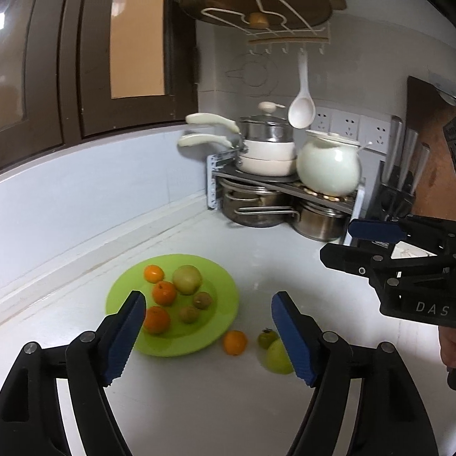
If this photo were rotated 180 degrees, which would then sit nearer the top edge, the green apple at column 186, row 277 or the white kettle?
(A) the white kettle
(B) the green apple
B
If the image were rotated 180 degrees, which side would the white kettle be on, right or left?
(A) right
(B) left
B
When carrying the green apple past obstacles, does the arm need more clearance than with the white kettle?
(A) yes
(B) no
B
If sunlight bounced off a mirror at the white kettle and landed on the green apple, which way in the frame would the reflected light travel, left or right?
(A) right
(B) left
B
To drag a selection box from the center of the green apple to the center of the white kettle in top-origin pixel coordinates, would the y displacement be positive or negative?
(A) positive
(B) negative
B
